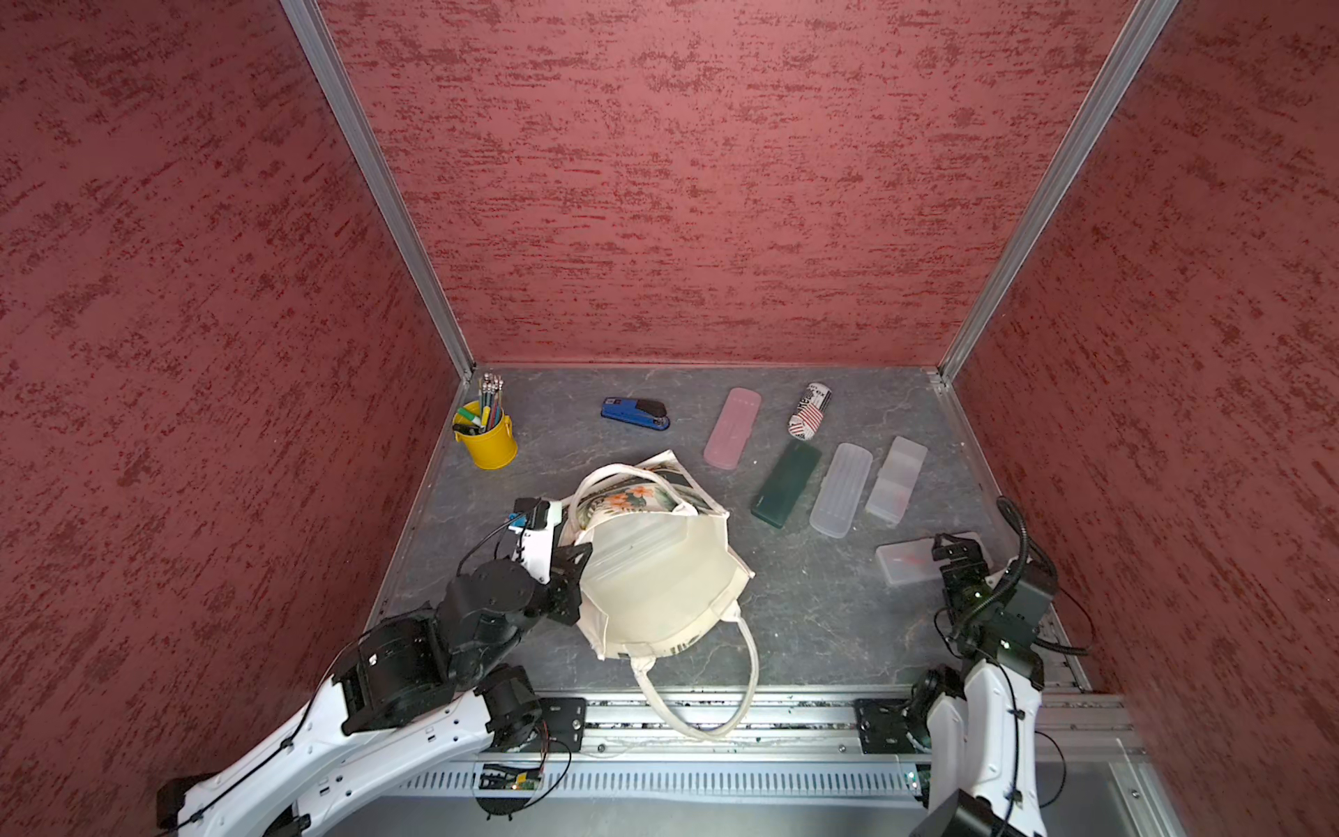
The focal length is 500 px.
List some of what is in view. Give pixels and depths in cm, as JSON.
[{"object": "green pencil case", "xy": [788, 481], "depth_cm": 103.3}, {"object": "yellow pen cup", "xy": [482, 423], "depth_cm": 98.8}]
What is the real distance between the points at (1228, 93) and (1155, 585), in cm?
65.2
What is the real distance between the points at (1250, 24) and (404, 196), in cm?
124.4
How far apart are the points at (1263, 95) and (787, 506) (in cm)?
83.5
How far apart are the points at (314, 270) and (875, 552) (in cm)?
103.5
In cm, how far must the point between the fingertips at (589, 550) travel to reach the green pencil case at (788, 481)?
49.9
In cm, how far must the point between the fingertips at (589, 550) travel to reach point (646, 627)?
19.2
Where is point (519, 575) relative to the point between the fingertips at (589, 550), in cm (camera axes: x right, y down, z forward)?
-3.0, -2.7, -18.9
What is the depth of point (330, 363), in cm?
79.9
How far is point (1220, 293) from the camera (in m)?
0.637
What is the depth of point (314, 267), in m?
0.765
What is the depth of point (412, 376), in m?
1.042
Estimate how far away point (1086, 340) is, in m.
0.851
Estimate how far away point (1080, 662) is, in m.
0.866
